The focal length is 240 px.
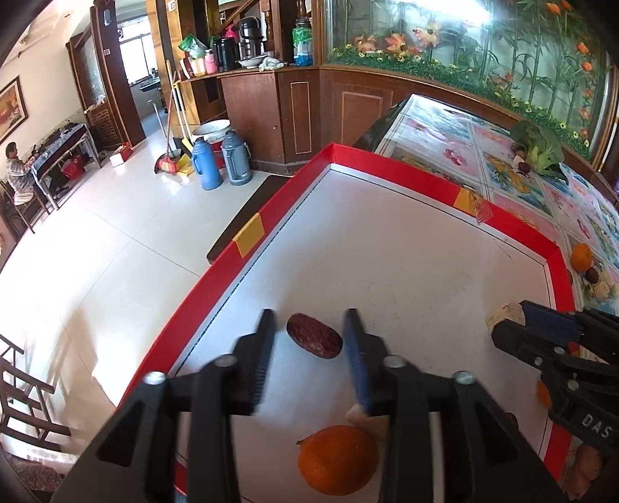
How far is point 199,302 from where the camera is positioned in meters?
0.113

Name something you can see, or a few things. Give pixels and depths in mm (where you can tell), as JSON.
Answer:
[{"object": "dark red date", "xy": [314, 341], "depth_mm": 103}, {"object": "floor", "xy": [95, 252]}]

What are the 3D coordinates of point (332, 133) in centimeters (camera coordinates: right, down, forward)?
(13.5, -69.0, 128.5)

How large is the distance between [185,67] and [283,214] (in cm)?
174.1

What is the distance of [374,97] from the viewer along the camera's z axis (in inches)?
40.06

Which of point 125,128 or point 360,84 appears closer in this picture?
point 360,84

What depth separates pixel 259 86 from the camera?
3.478ft

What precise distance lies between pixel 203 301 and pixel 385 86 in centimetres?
126.0

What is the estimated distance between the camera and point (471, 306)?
5.13 inches

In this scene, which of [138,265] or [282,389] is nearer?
[282,389]

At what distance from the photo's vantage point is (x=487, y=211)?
0.507 ft

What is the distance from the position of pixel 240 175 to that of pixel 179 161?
2.305 ft

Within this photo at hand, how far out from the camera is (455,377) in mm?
61

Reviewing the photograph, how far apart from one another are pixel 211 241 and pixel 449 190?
1.165 meters

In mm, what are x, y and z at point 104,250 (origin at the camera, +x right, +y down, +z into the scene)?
(-1353, -14, 1170)

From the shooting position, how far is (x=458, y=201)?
17.6cm

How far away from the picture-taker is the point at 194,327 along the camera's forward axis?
112 mm

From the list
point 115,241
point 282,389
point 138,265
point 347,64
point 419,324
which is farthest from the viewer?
point 115,241
